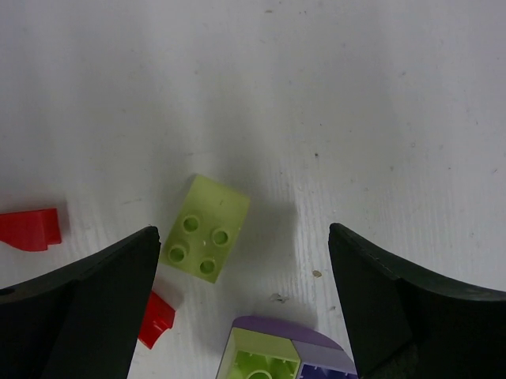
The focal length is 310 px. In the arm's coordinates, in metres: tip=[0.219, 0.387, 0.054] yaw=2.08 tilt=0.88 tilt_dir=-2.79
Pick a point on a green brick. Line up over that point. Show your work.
Green brick: pixel (206, 229)
Spot straight below the gripper: (240, 229)
Gap right in the image ≈ -0.017 m
Gap up in the image ≈ 0.000 m
Image right, in the arm's axes = (cos(yaw), sin(yaw)) = (cos(2.08), sin(2.08)) = (-0.487, 0.873)
Image up, in the arm's axes = (-sin(yaw), cos(yaw)) = (-0.873, -0.487)
Move = gap right × image right + gap up × image up = -0.017 × (-0.487, 0.873) + 0.000 × (-0.873, -0.487) = (0.008, -0.015) m
Target = tip + move = (0.219, 0.387) + (0.008, -0.015) = (0.227, 0.372) m
Length of the move = √(0.008² + (-0.015)²) = 0.017 m
Lined up to begin with (within 0.02 m)? 0.017 < 0.02, so yes
